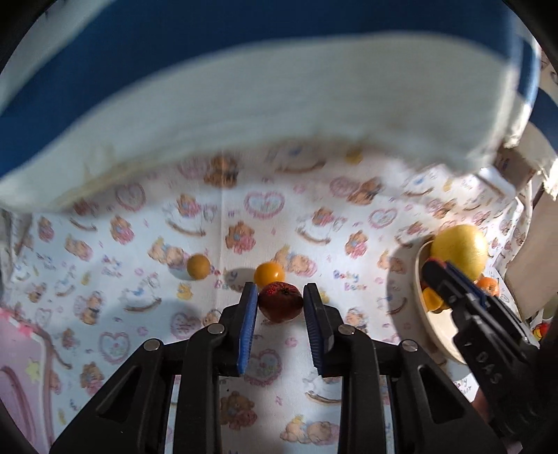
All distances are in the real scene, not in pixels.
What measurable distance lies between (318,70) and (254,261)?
184 millimetres

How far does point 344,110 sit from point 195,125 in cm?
6.4

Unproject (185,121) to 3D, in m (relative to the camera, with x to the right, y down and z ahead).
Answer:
(-0.042, -0.050, 0.080)

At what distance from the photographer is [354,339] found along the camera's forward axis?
0.072m

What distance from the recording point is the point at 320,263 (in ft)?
0.757

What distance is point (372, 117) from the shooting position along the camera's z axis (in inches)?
2.56

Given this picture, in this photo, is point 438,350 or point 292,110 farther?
point 438,350

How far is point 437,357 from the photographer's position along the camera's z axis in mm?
161

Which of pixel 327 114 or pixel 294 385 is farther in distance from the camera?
pixel 294 385

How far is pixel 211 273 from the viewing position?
0.203m

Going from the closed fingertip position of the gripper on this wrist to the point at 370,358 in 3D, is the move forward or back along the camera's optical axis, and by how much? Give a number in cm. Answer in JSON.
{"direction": "back", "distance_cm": 7.0}

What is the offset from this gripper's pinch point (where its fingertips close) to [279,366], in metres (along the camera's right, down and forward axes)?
(0.002, 0.075, 0.022)

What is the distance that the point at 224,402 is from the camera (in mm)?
123

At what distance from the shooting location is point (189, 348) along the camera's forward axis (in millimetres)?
65

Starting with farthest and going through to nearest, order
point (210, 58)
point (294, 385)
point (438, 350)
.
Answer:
point (438, 350) → point (294, 385) → point (210, 58)

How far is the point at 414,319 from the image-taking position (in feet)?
0.639

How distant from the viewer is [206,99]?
0.075 metres

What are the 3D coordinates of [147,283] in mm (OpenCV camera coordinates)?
(-129, 50, 180)

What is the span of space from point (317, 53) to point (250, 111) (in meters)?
0.038

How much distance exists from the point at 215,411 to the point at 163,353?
35 millimetres

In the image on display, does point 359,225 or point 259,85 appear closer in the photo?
point 259,85

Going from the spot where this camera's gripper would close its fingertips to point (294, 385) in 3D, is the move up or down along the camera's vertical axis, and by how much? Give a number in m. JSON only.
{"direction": "down", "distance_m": 0.088}

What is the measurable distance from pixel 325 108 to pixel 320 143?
0.270ft

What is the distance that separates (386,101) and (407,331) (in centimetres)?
22.3

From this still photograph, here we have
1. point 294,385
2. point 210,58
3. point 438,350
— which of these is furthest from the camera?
point 438,350

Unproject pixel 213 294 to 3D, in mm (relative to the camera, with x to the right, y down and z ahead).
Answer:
(-60, 57, 188)

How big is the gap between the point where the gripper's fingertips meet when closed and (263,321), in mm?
66
